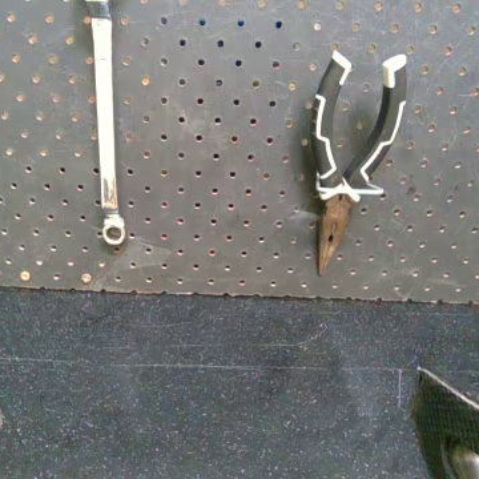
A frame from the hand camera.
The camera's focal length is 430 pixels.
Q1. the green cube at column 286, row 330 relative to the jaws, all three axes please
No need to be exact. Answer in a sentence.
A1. I can't spot any green cube.

Q2. Relative to my fingertips, how far to the side is the wrench at column 104, row 121? No need to be exact. Tell me briefly.
A2. Probably 8 centimetres to the left.

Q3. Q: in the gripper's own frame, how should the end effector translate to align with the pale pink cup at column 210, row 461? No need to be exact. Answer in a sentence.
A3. I'd need a view that shows the pale pink cup, and this one doesn't.

